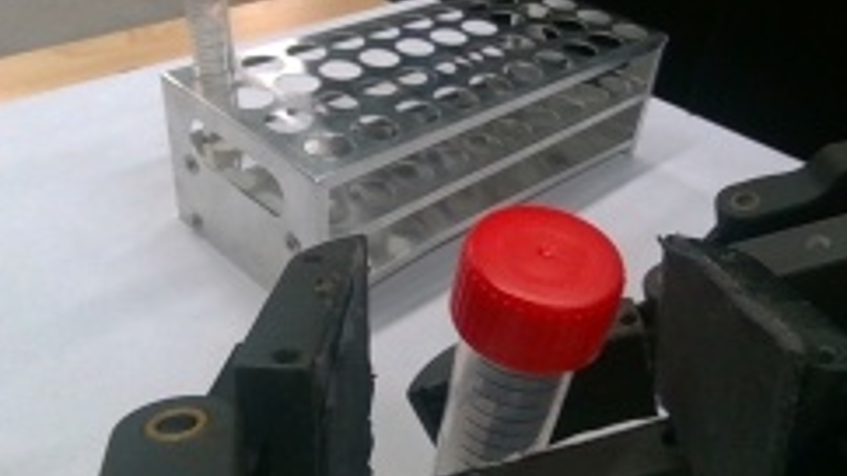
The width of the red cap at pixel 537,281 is 2.0 cm.
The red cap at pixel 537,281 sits 9.3 cm from the camera.
